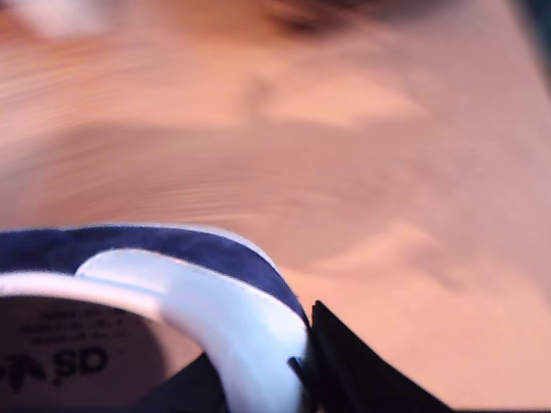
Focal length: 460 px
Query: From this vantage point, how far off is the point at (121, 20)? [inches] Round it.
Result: 13 in
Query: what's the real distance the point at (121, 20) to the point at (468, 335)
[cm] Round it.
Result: 31 cm
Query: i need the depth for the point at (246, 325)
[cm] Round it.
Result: 10 cm
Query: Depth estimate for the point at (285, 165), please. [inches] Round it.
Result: 12 in
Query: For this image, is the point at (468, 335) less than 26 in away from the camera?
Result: yes
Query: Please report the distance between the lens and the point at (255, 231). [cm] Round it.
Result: 30 cm
